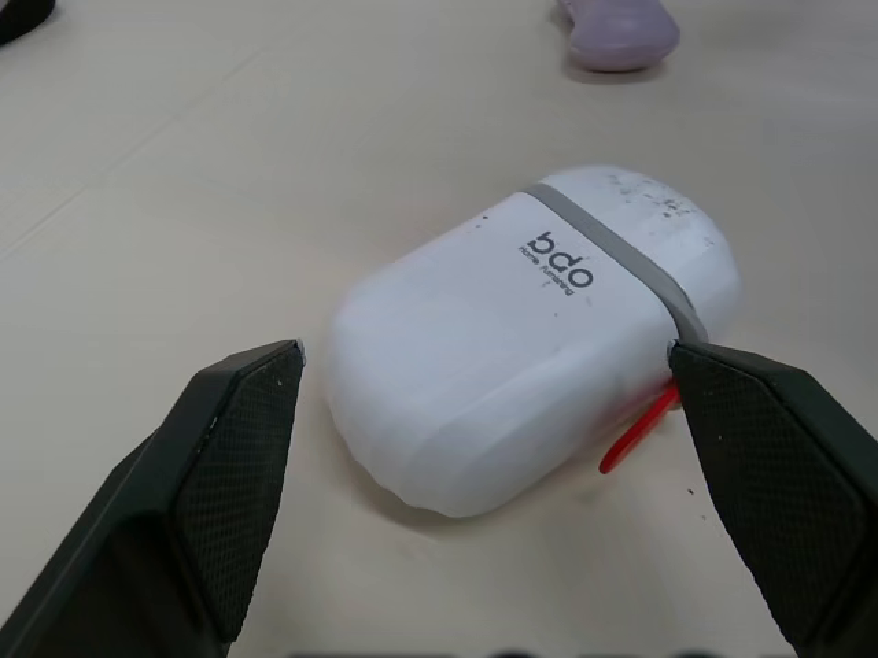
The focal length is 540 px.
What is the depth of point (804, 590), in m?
0.066
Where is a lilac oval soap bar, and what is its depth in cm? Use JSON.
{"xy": [620, 34], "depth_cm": 22.9}
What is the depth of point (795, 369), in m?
0.076
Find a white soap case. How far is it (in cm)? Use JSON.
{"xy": [501, 346], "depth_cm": 10.8}
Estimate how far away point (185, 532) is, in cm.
5.9
